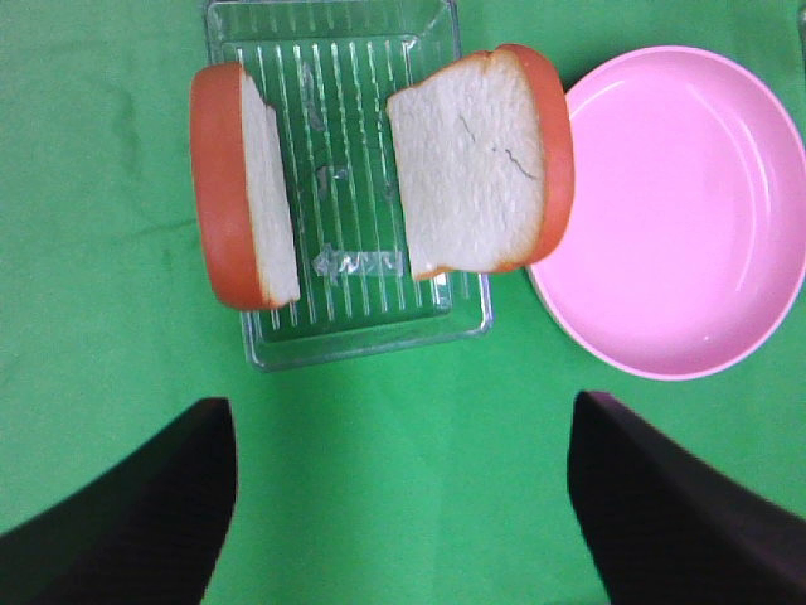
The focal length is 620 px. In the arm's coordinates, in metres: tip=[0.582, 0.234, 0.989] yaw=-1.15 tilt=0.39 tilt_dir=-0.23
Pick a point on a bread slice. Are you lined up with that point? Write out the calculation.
Bread slice: at (242, 204)
Spot straight below the gripper: (288, 302)
Error right in the picture: about -0.028 m
Error up in the picture: about 0.050 m
Picture right, in the arm's axes = (cos(yaw), sin(yaw)) = (cos(-1.15), sin(-1.15)) = (0.408, -0.913)
Picture up, in the arm's axes = (-sin(yaw), cos(yaw)) = (0.913, 0.408)
Move = error right * picture right + error up * picture up = -0.028 * (0.408, -0.913) + 0.050 * (0.913, 0.408) = (0.034, 0.046) m
Target = tip + move = (0.582, 0.234) + (0.034, 0.046) = (0.616, 0.280) m
Length of the move = sqrt(0.034^2 + 0.046^2) = 0.057 m
Lined up (within 0.02 m)? 0.057 >= 0.02, so no
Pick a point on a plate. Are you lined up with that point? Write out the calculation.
Plate: at (673, 274)
Spot straight below the gripper: (288, 302)
Error right in the picture: about 0.258 m
Error up in the picture: about 0.018 m
Picture right, in the arm's axes = (cos(yaw), sin(yaw)) = (cos(-1.15), sin(-1.15)) = (0.408, -0.913)
Picture up, in the arm's axes = (-sin(yaw), cos(yaw)) = (0.913, 0.408)
Move = error right * picture right + error up * picture up = 0.258 * (0.408, -0.913) + 0.018 * (0.913, 0.408) = (0.122, -0.228) m
Target = tip + move = (0.582, 0.234) + (0.122, -0.228) = (0.704, 0.006) m
Length of the move = sqrt(0.122^2 + (-0.228)^2) = 0.259 m
Lined up (within 0.02 m)? 0.259 >= 0.02, so no
